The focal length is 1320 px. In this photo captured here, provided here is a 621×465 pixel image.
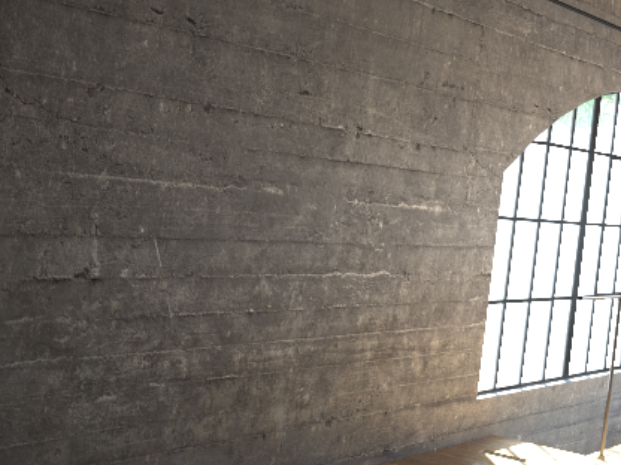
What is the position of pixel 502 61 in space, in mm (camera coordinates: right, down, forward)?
(954, -851, 6480)

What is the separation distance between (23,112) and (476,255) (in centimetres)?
308

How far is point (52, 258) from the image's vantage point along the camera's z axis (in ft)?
13.6

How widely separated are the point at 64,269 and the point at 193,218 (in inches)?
24.4

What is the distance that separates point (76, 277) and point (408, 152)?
6.68 ft

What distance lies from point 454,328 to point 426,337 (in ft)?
0.91

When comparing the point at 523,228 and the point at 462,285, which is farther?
the point at 523,228

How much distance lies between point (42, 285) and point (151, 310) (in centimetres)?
52

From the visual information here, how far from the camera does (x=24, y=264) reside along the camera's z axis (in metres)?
4.06

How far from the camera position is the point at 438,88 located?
5986mm

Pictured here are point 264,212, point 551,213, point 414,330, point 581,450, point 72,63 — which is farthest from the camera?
point 551,213

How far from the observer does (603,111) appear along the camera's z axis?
99.3 feet

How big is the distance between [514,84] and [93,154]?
298cm

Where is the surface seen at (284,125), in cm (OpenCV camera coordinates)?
(-10, -41, 505)

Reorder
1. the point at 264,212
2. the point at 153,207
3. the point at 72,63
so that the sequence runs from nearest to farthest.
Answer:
the point at 72,63, the point at 153,207, the point at 264,212

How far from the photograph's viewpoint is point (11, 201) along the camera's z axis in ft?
13.1

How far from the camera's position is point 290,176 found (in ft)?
16.8

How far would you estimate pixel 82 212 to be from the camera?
4.23 m

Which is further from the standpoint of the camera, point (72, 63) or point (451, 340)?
point (451, 340)

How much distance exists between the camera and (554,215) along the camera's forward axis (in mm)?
31850

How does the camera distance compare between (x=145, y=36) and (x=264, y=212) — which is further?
(x=264, y=212)

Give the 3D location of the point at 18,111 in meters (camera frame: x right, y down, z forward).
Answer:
(-0.86, -0.36, 3.96)

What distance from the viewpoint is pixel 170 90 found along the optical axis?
450 cm
